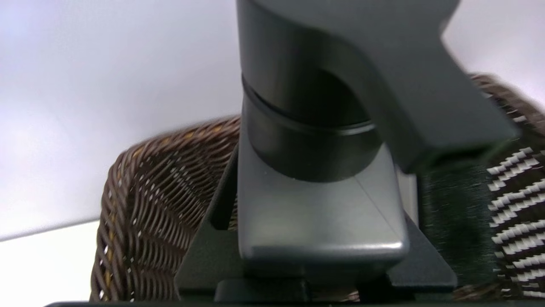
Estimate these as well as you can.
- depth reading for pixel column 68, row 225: 10.8 inches
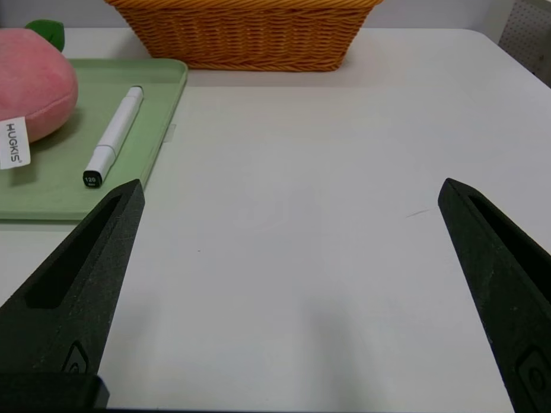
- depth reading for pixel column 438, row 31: 22.5 inches
